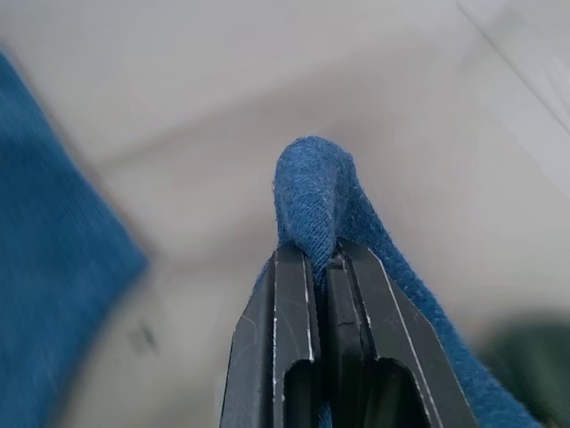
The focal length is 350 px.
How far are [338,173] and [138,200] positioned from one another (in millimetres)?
78

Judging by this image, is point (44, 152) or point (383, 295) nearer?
point (383, 295)

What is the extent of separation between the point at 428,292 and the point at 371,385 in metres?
0.060

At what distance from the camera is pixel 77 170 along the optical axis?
131 mm

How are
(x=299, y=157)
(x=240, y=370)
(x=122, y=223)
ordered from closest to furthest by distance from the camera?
(x=240, y=370)
(x=299, y=157)
(x=122, y=223)

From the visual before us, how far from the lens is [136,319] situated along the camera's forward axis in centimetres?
11.8

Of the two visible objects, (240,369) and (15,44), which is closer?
(240,369)

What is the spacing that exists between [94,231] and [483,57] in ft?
0.696

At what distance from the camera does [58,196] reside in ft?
0.405

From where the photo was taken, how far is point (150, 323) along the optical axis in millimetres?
119

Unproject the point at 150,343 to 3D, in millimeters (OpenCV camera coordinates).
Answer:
(-43, 43, 117)

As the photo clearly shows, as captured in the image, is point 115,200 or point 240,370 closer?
point 240,370

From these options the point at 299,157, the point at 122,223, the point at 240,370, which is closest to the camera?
the point at 240,370

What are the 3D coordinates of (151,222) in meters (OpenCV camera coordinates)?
(-0.048, 0.003, 0.130)

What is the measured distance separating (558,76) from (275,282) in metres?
0.224

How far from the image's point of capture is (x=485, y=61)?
0.630ft

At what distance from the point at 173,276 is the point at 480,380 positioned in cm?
10.0

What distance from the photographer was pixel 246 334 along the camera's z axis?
0.205ft

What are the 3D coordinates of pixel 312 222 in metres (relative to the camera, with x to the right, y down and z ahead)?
(0.007, 0.002, 0.081)

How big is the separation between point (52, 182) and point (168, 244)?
4.7 cm

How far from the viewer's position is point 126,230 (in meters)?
0.127

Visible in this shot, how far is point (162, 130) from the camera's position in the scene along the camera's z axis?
0.147 meters

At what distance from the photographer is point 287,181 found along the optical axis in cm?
9.2
